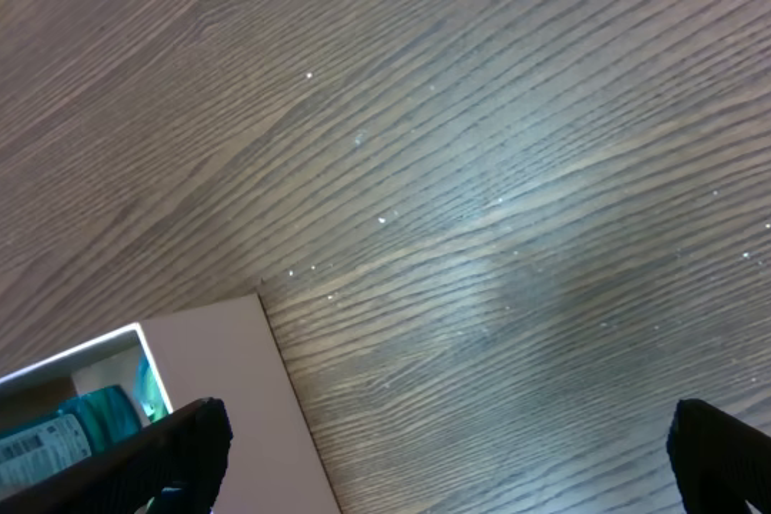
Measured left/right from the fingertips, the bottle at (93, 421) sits 25.0 cm left.
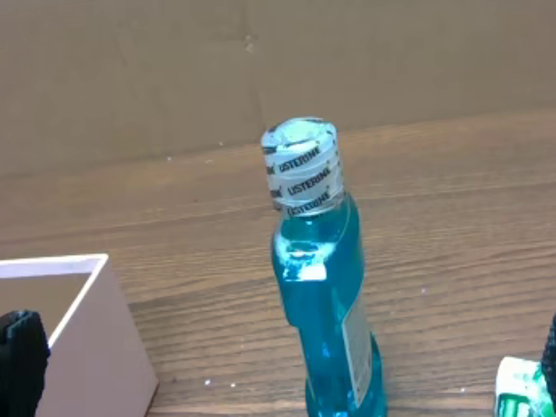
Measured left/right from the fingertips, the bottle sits 1.0 cm right.
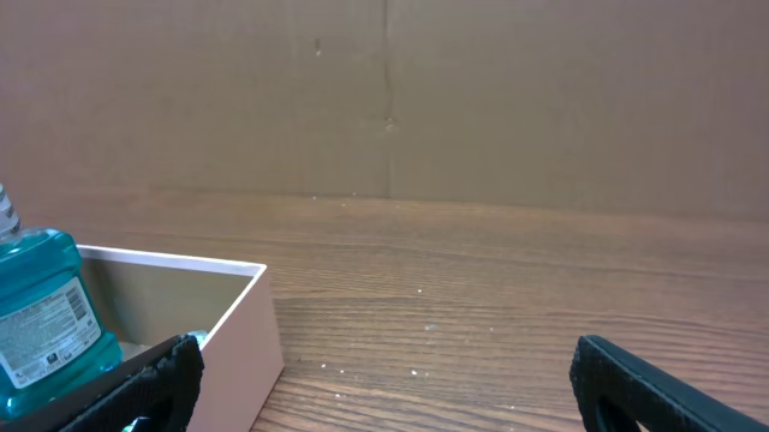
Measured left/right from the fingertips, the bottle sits 23.0 cm left.
